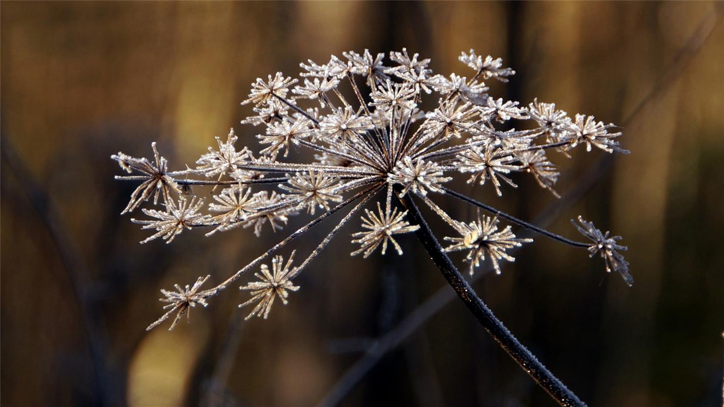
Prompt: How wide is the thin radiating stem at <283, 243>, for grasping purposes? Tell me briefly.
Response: The thin radiating stem at <283, 243>: about 1mm.

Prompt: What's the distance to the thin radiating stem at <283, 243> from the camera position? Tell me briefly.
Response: About 151mm.

